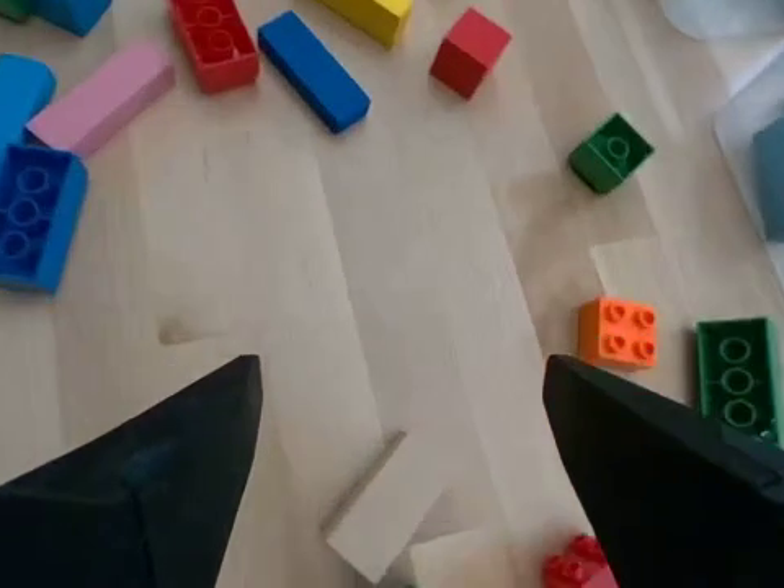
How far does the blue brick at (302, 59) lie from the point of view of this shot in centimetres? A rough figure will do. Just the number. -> 29
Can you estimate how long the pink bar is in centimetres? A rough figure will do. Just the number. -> 7
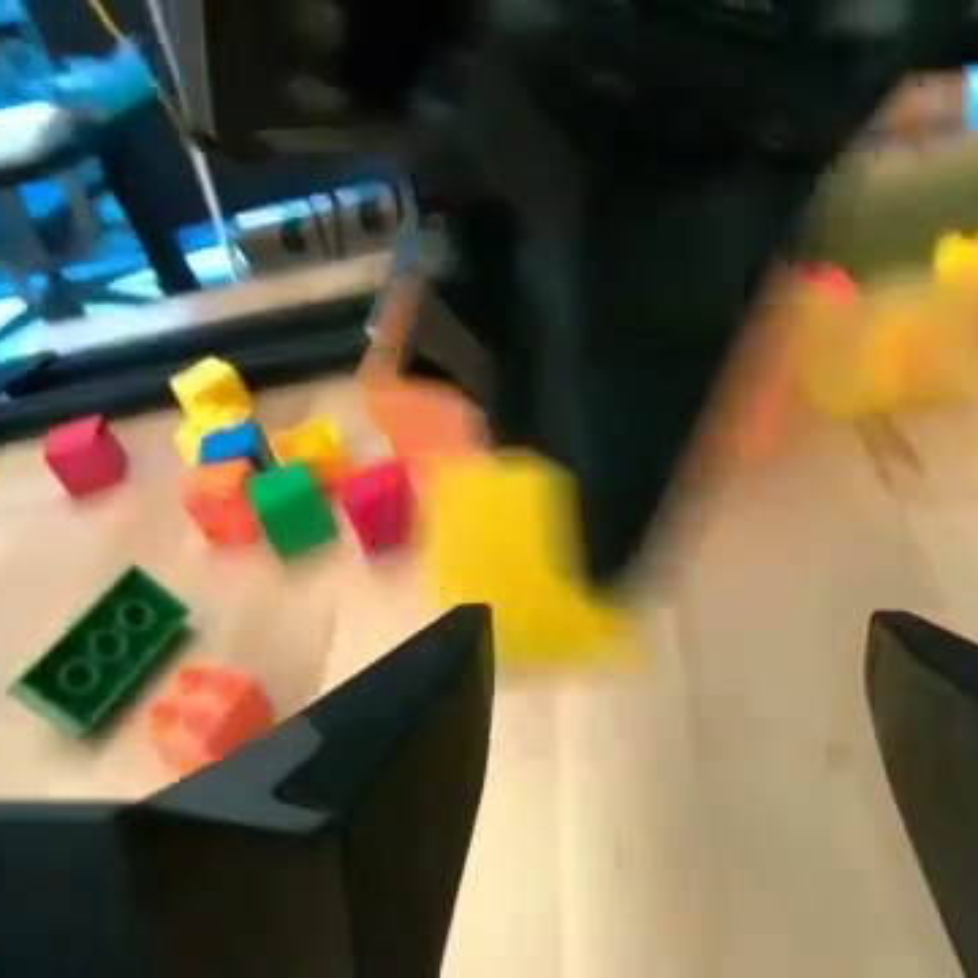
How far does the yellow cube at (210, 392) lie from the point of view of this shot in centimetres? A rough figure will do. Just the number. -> 50
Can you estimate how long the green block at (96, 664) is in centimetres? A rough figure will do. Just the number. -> 7
